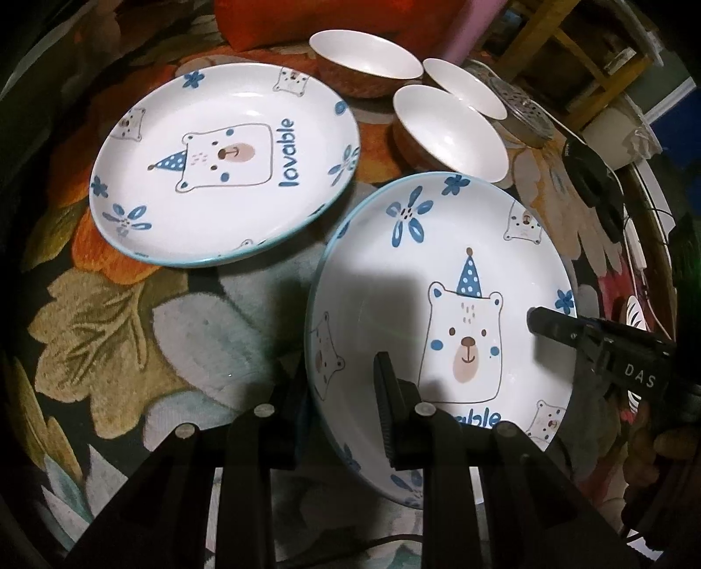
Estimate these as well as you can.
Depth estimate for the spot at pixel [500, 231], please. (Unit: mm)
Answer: 157 millimeters
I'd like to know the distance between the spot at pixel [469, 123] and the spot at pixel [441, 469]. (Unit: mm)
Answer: 262 millimeters
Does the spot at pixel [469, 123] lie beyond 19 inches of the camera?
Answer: no
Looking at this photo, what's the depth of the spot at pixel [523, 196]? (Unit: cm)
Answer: 25.2 centimeters
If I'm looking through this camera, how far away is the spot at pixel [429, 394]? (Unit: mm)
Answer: 137 millimeters
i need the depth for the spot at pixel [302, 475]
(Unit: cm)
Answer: 13.1 centimeters
